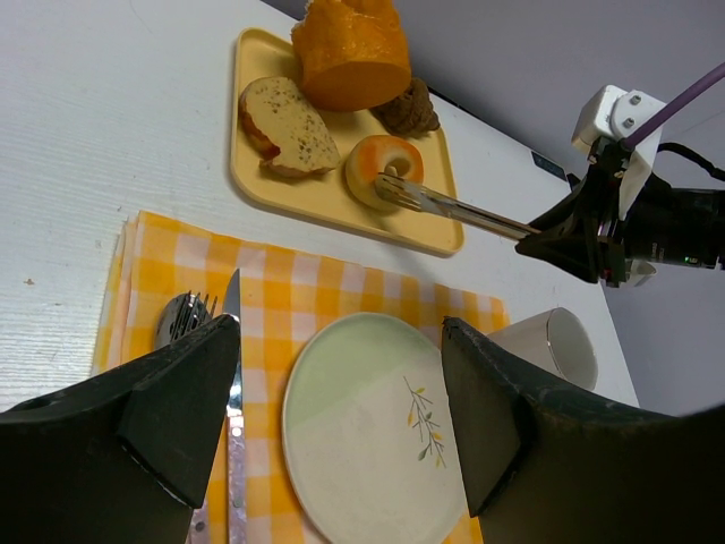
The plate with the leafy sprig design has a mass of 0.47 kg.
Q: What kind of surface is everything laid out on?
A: A whitish tabletop
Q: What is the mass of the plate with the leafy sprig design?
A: 0.47 kg
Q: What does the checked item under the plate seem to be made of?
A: It seems to be made of fabric.
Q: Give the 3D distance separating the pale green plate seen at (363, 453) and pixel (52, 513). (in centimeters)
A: As the crow flies, the pale green plate seen at (363, 453) to pixel (52, 513) is 33.7cm.
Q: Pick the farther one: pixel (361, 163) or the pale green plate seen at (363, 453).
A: Comparing pixel (361, 163) with the pale green plate seen at (363, 453), the object at greater depth is pixel (361, 163).
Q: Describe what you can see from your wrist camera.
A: A robot arm with a narrow metal-tipped gripper reaches toward a bagel-like roll on a yellow tray of bread items, while a plate, cutlery and a white cup sit nearby on a white table with a checked cloth.
